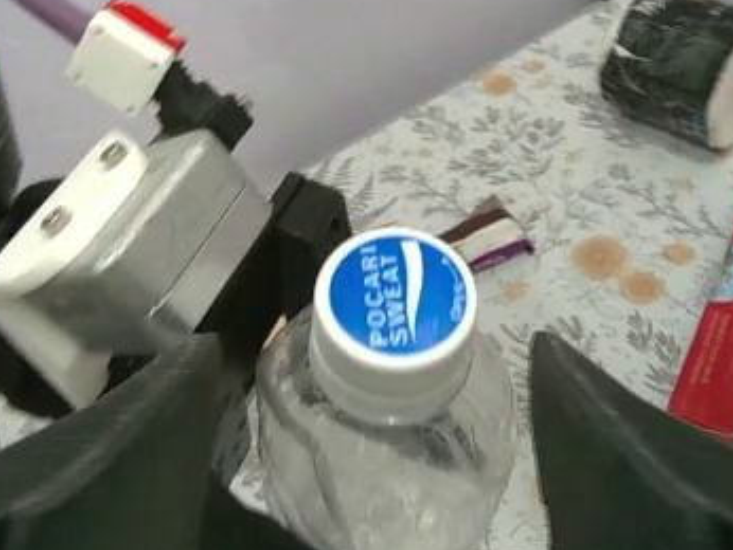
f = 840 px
Figure out whether the spot at pixel (77, 468) or the spot at pixel (515, 208) is nearer the camera. Format: JSON Answer: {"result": "spot at pixel (77, 468)"}
Please report the distance between the lens and the spot at pixel (431, 413). Use m. A rough figure will do. Format: JSON Answer: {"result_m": 0.16}
Give me the range from the camera to the spot at pixel (335, 87). Use m. A rough figure will do. Format: JSON Answer: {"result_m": 0.77}
